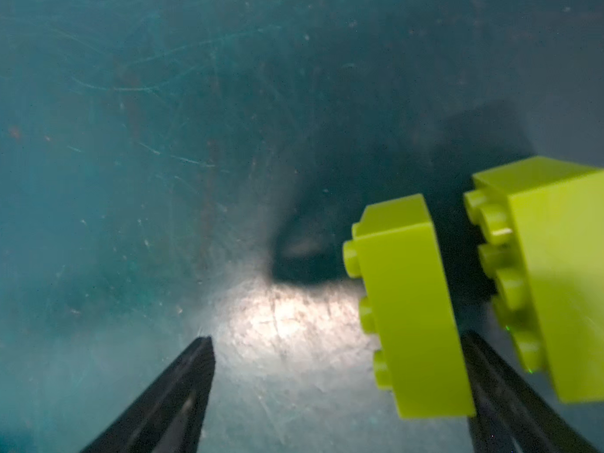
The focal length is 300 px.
Suppose someone pokes the thicker green brick at 574,278 so it slides right in the picture; does it go away from the centre or toward the centre of the frame? -> Away from the centre
If this photo were mirrored left-to-right, would the thicker green brick at 574,278 then appear to the right of the thin green brick at 406,314? -> No
